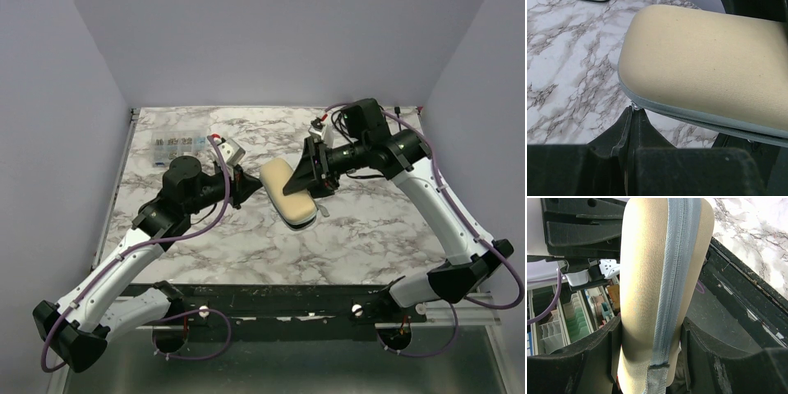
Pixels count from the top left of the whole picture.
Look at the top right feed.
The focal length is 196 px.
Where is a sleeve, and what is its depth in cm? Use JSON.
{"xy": [707, 61], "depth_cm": 10.5}
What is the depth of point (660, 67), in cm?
10.6
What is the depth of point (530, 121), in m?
0.408
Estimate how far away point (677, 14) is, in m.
0.118
